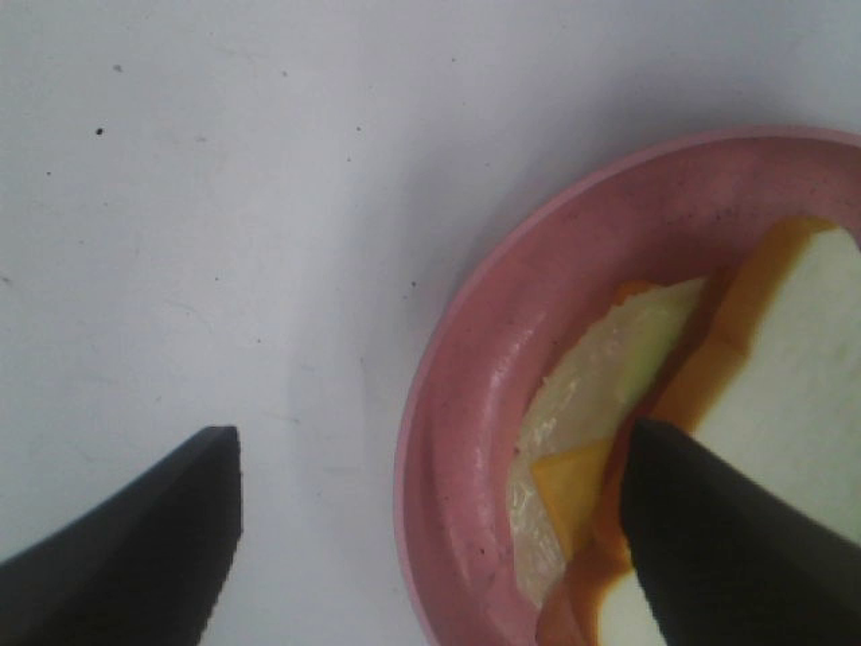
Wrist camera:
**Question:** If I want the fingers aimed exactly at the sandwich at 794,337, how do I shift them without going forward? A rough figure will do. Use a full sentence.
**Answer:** To face the sandwich at 794,337 head-on, the hand should translate 9 cm right and 0 cm up.

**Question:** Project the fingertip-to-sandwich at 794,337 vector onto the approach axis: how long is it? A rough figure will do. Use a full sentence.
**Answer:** The forward offset of the sandwich at 794,337 from the gripper's fingertips along the approach axis is 5 cm.

